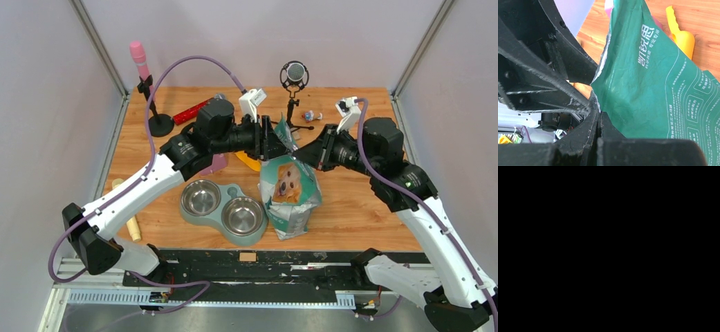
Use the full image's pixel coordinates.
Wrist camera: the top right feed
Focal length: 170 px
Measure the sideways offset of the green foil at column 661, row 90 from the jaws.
6 cm to the right
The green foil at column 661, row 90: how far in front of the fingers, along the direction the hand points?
~3 cm
